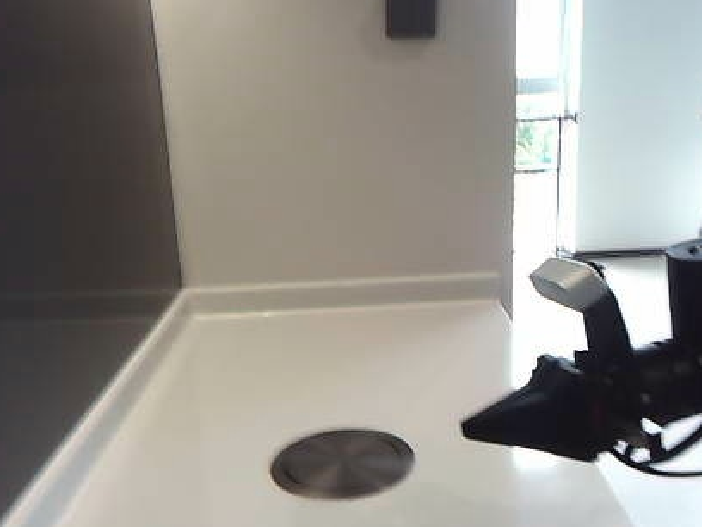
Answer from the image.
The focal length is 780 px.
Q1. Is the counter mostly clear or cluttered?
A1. The counter is mostly clear.

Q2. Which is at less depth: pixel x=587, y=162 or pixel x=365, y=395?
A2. pixel x=365, y=395

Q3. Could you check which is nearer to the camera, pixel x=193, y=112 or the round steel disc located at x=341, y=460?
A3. the round steel disc located at x=341, y=460

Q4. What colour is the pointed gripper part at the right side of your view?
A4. It is black.

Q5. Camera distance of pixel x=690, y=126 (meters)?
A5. 3.63 m

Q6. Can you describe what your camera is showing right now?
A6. I see a white counter with a round metal disc set on its surface, a plain wall behind it, a dark panel on the left, a bright window area on the right, and a black gripper reaching in from the right.

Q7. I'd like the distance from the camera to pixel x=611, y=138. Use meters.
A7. 3.65 m

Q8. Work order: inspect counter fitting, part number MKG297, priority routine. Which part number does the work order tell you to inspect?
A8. The part number is MKG297.

